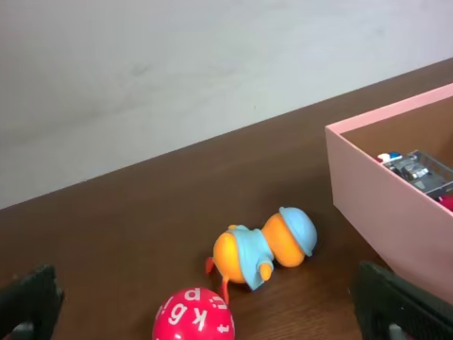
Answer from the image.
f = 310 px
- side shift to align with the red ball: Left 0.4 inches.
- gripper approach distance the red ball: 3.0 inches.
